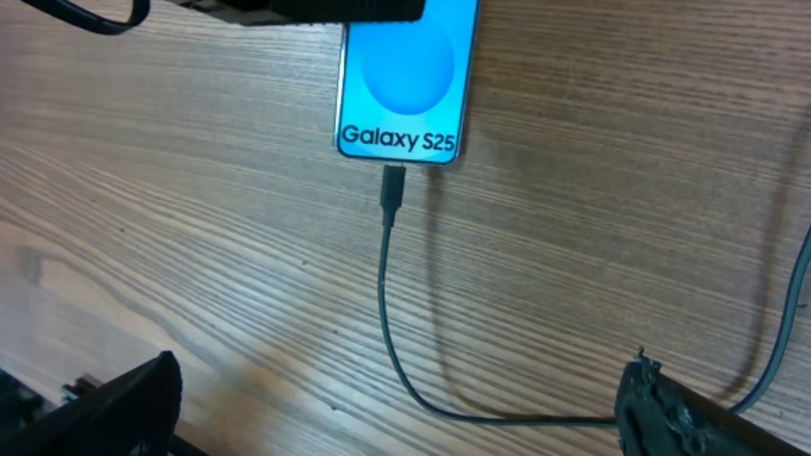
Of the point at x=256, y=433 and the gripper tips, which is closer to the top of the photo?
the gripper tips
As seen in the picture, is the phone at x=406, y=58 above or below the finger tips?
above
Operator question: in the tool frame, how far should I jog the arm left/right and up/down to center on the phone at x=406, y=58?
right by 0.2 centimeters and up by 4.6 centimeters
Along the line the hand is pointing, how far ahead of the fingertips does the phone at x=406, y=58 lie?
19.5 centimeters
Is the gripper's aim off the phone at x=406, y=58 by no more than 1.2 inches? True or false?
false
